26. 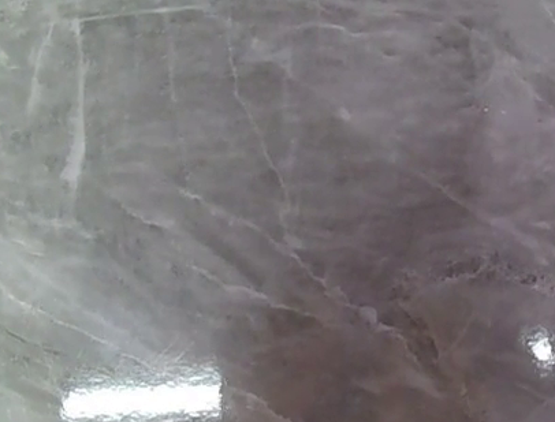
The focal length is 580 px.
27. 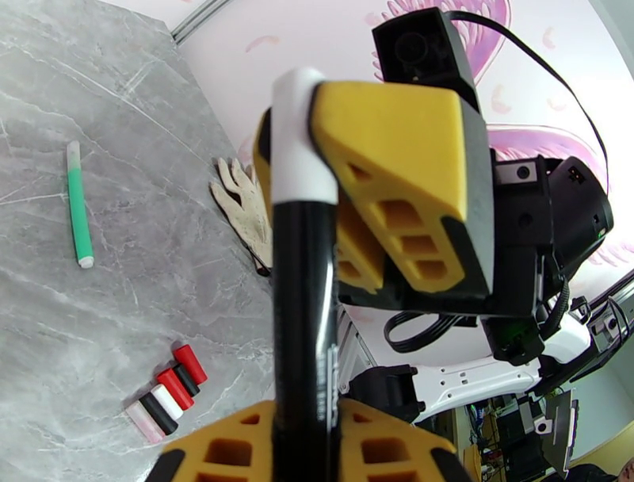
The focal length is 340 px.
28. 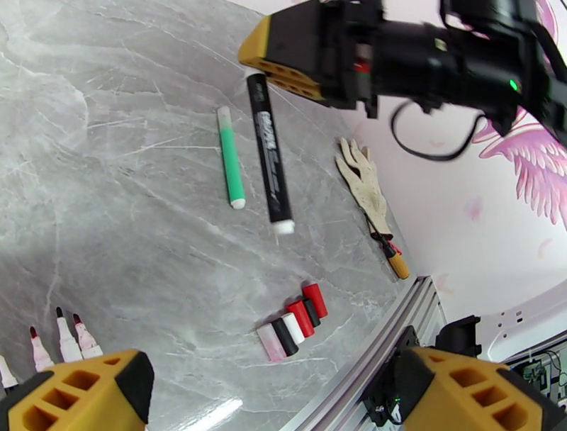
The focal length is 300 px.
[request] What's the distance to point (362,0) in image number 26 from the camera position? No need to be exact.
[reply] 8 cm
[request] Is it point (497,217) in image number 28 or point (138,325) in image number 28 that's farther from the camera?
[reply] Point (497,217) in image number 28
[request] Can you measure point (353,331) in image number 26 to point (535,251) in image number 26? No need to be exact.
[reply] 3 cm
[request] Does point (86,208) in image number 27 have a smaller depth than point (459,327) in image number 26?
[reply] No
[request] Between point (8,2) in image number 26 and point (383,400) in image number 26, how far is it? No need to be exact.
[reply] 9 cm
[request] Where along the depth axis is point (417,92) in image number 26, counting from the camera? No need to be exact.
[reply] 8 cm
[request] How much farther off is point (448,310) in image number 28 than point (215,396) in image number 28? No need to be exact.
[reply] 41 cm
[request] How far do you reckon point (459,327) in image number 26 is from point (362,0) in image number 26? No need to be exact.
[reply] 5 cm
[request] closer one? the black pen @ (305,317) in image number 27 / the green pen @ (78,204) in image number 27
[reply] The black pen
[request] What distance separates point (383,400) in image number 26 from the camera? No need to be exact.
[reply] 9 cm
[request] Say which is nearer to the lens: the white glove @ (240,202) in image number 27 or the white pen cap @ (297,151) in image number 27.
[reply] The white pen cap
